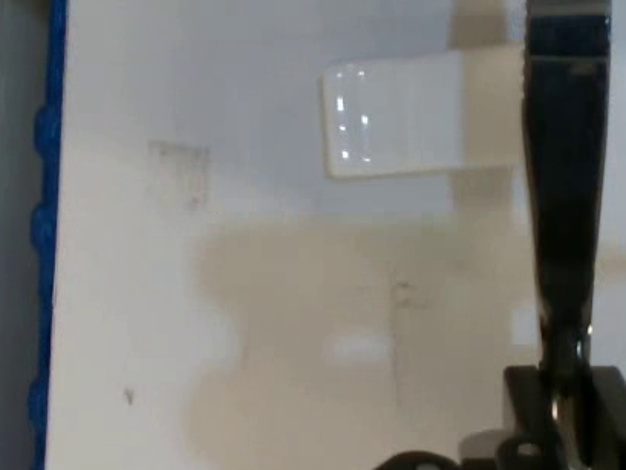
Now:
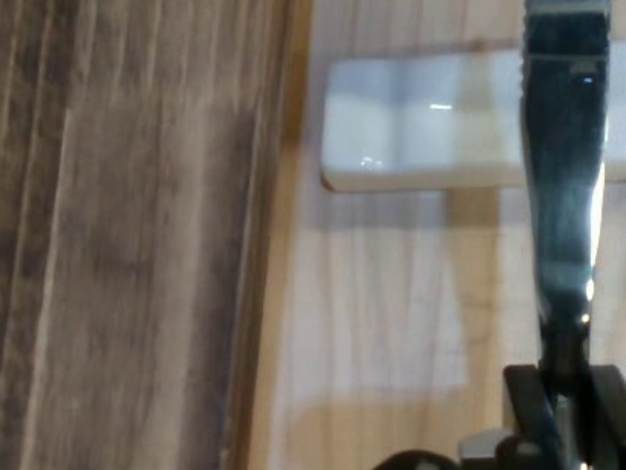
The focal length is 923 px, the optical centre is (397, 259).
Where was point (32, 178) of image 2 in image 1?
out of view
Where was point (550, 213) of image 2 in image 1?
moved
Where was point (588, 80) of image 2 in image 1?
moved
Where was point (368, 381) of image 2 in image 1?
out of view
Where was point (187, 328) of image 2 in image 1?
out of view
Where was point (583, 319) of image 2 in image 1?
moved
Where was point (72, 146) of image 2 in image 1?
out of view
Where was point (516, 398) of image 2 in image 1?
on the gripper
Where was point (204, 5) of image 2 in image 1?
out of view
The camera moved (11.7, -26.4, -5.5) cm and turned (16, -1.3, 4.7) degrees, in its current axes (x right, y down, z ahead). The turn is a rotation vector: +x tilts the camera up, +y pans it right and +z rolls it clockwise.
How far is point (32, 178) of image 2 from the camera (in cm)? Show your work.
In image 1: out of view, so can't triangulate
Estimated depth ≈ 22.5 cm
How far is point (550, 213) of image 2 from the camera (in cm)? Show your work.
In image 1: it moved, so can't triangulate
Estimated depth ≈ 17.3 cm
